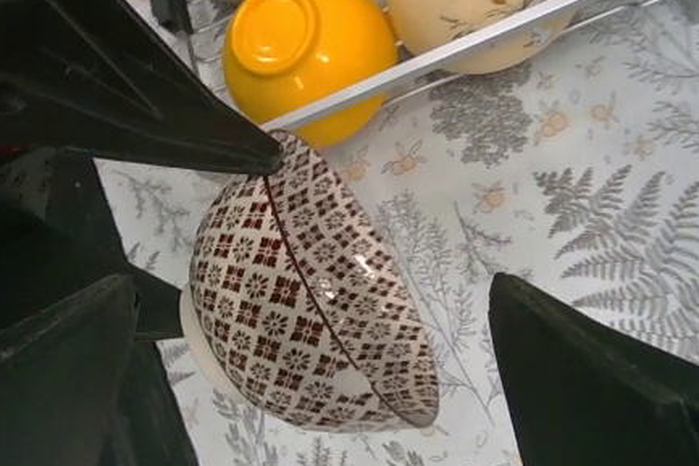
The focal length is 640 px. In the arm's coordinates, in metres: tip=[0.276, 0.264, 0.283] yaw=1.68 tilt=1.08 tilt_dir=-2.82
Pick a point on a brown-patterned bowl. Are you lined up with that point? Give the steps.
Brown-patterned bowl: pixel (304, 324)
Spot straight below the gripper: (340, 291)
Error right in the image ≈ -0.011 m
Error up in the image ≈ -0.009 m
Image right, in the arm's axes = (cos(yaw), sin(yaw)) = (cos(1.68), sin(1.68)) = (-0.109, 0.994)
Image up, in the arm's axes = (-sin(yaw), cos(yaw)) = (-0.994, -0.109)
Move = error right × image right + error up × image up = -0.011 × (-0.109, 0.994) + (-0.009) × (-0.994, -0.109) = (0.010, -0.010) m
Target = tip + move = (0.276, 0.264) + (0.010, -0.010) = (0.286, 0.254) m
Length of the move = √(0.010² + (-0.010)²) = 0.014 m
Lined up (within 0.02 m)? 0.014 < 0.02, so yes
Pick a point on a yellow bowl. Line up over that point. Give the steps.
Yellow bowl: pixel (307, 37)
Spot straight below the gripper: (340, 291)
Error right in the image ≈ -0.069 m
Error up in the image ≈ 0.141 m
Image right, in the arm's axes = (cos(yaw), sin(yaw)) = (cos(1.68), sin(1.68)) = (-0.109, 0.994)
Image up, in the arm's axes = (-sin(yaw), cos(yaw)) = (-0.994, -0.109)
Move = error right × image right + error up × image up = -0.069 × (-0.109, 0.994) + 0.141 × (-0.994, -0.109) = (-0.133, -0.084) m
Target = tip + move = (0.276, 0.264) + (-0.133, -0.084) = (0.143, 0.180) m
Length of the move = √((-0.133)² + (-0.084)²) = 0.157 m
Lined up before the move (within 0.02 m)? 0.157 ≥ 0.02, so no
